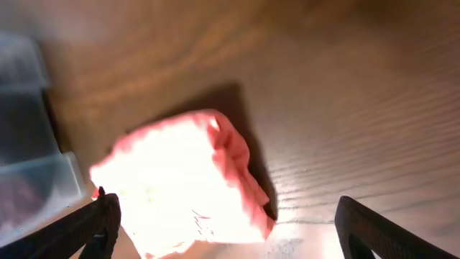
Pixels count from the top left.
Prompt: With 10 cm more along my pointing direction, would I still be short of the pink garment at 194,198?
Response: No

Prompt: How far must the arm move sideways so the gripper is aligned with the pink garment at 194,198? Reply in plain English.
Response: For the pink garment at 194,198: 2.8 cm to the left.

